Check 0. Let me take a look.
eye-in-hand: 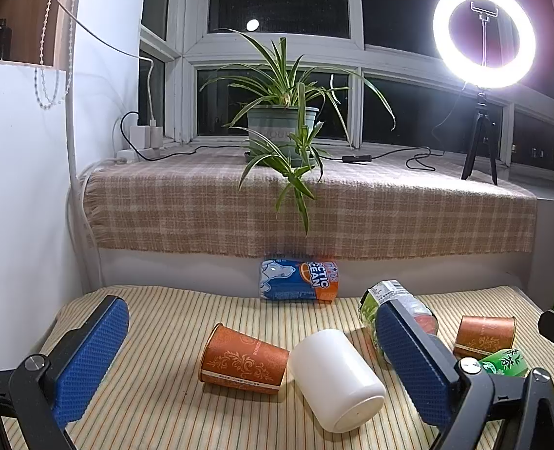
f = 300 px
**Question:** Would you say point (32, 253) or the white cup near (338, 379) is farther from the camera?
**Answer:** point (32, 253)

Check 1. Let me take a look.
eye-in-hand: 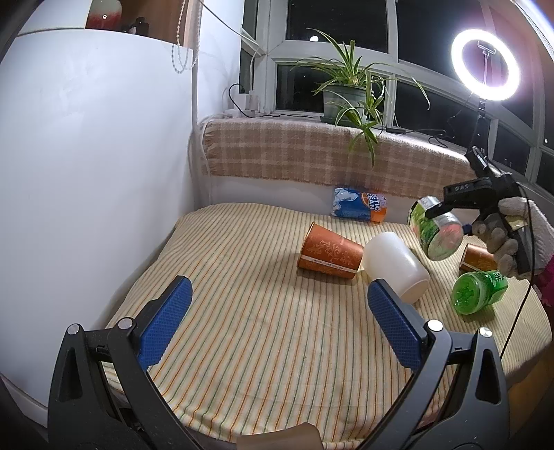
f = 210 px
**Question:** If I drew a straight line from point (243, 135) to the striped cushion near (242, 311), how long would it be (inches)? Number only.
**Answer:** 14.5

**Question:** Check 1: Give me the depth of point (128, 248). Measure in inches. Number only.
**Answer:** 11.8

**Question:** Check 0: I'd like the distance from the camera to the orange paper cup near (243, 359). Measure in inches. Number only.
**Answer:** 11.1

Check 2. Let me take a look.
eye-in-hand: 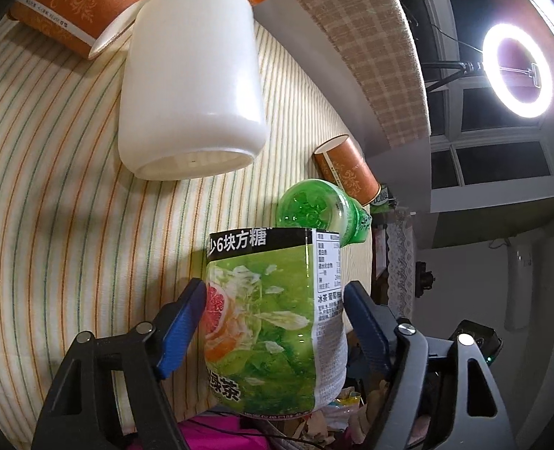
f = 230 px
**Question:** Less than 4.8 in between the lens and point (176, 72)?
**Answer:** Yes.

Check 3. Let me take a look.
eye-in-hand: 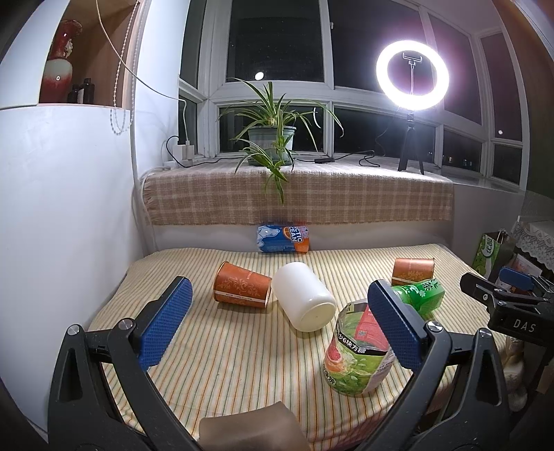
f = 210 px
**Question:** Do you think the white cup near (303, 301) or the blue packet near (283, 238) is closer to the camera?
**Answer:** white cup

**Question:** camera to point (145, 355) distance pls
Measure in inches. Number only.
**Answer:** 2.2

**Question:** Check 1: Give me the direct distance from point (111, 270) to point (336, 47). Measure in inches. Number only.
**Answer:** 27.1

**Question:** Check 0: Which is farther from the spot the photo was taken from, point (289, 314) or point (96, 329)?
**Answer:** point (289, 314)

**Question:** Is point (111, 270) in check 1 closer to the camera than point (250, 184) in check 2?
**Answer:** No.

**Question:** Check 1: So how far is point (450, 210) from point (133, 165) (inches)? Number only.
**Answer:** 20.1

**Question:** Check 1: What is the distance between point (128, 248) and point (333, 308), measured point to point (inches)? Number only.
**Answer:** 13.5

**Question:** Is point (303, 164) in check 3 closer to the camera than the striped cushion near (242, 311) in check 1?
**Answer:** No.

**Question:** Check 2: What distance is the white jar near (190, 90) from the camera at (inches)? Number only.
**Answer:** 2.6

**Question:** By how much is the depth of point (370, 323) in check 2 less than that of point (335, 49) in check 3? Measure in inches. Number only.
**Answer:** 35.6

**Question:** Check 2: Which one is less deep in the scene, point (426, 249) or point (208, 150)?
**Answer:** point (208, 150)

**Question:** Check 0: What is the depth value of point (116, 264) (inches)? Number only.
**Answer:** 19.5

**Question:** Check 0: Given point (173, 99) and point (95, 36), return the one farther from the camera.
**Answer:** point (173, 99)

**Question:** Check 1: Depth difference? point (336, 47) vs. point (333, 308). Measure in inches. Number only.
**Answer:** 5.8

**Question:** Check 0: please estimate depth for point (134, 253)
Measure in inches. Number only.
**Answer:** 19.3

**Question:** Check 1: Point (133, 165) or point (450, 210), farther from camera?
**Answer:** point (133, 165)

